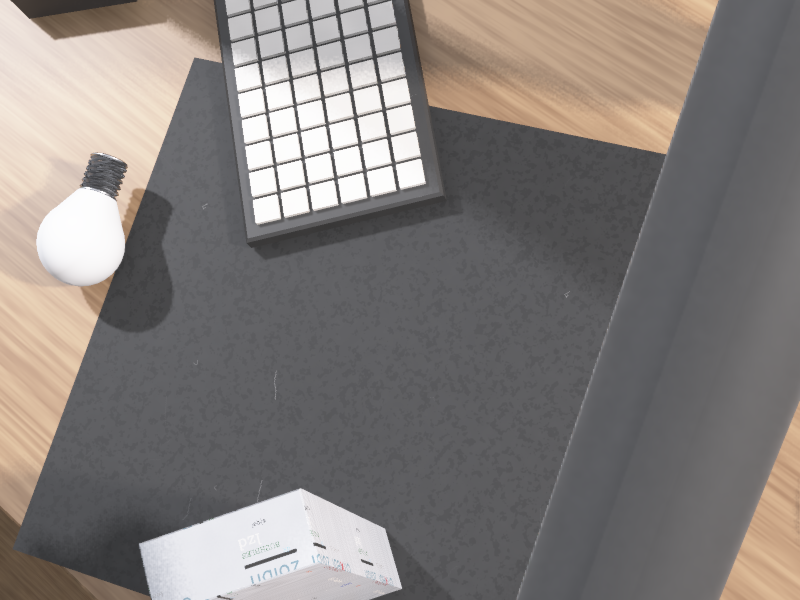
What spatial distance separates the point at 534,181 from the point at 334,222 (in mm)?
128

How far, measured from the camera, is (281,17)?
2.881ft

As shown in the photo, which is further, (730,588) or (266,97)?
(266,97)

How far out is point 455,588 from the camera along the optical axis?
2.502 feet

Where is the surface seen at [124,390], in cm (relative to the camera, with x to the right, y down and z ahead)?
(-17.6, 5.8, 84.4)

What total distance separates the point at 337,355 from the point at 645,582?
1.559 ft

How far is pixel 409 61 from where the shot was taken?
0.848 metres

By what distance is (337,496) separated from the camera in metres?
0.794

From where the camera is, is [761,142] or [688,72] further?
[688,72]

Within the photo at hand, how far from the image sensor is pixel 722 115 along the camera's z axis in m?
0.322

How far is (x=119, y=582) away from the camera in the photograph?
810 mm

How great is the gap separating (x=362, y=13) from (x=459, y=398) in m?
0.262

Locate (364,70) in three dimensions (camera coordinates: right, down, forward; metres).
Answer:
(-0.023, -0.148, 0.850)

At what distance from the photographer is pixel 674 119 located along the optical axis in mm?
812

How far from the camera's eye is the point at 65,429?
0.846 m

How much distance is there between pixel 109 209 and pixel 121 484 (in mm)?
174

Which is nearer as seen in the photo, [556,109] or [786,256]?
[786,256]
